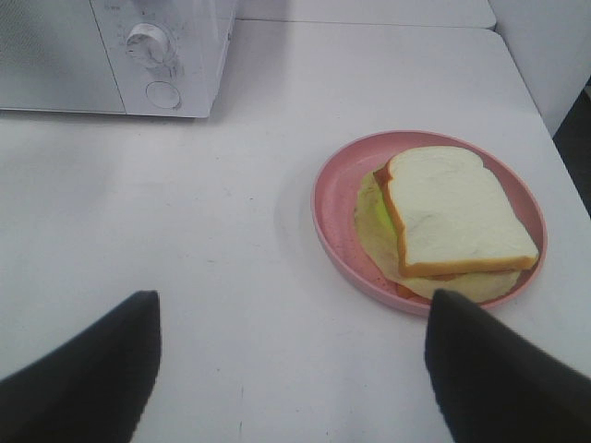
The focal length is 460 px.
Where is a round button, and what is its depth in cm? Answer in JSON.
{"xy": [162, 94], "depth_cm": 49.0}
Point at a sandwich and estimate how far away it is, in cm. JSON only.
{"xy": [438, 225], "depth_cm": 38.1}
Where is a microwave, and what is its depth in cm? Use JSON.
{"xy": [138, 57], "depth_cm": 43.7}
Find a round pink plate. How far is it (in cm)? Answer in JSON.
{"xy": [337, 184], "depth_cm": 46.2}
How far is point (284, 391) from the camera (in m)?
0.342
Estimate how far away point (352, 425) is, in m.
0.328
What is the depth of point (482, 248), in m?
0.369
